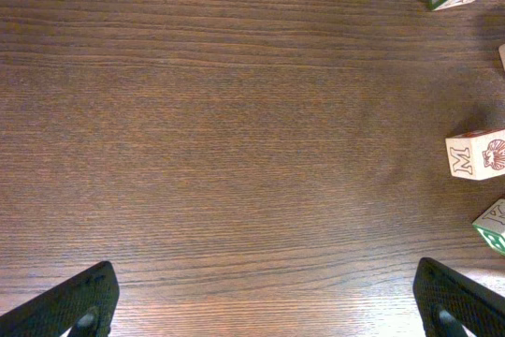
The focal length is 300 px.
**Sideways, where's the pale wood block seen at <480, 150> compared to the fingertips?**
Close to 5.7 in right.

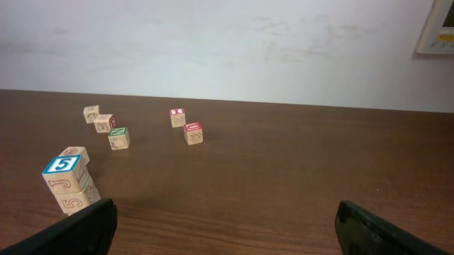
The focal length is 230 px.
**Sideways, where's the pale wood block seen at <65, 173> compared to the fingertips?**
Close to 6.7 in left.

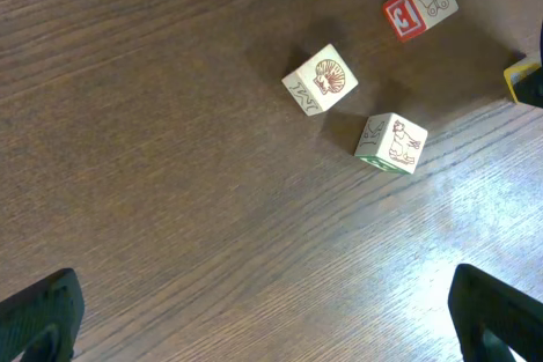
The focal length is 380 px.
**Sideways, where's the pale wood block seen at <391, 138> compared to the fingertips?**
Close to 3.1 in right.

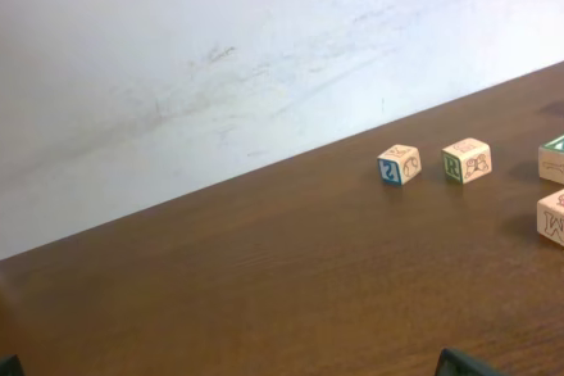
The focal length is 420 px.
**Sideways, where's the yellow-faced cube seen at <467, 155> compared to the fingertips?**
Close to 8.7 in right.

